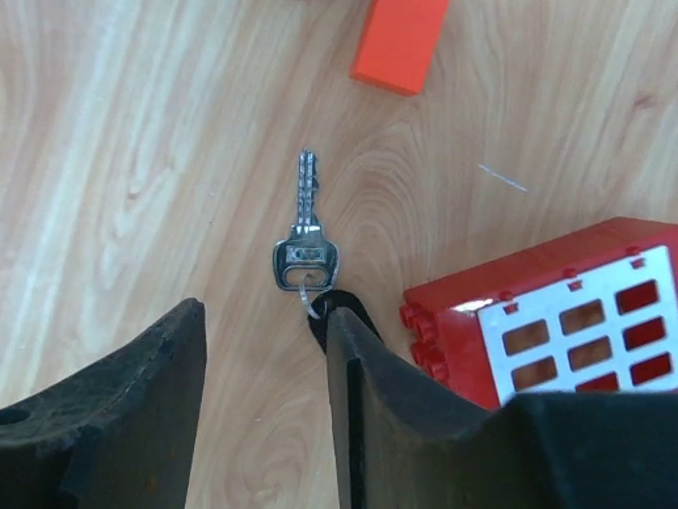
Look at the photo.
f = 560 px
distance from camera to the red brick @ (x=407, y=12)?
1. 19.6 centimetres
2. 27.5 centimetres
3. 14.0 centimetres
1
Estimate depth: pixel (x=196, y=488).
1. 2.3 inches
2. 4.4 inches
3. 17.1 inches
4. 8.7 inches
4
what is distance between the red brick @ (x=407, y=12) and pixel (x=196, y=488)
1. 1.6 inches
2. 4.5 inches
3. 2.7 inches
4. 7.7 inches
4
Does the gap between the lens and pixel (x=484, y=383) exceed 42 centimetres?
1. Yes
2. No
2
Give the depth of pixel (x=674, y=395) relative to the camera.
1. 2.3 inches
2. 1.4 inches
2
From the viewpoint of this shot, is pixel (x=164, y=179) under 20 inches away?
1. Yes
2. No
1
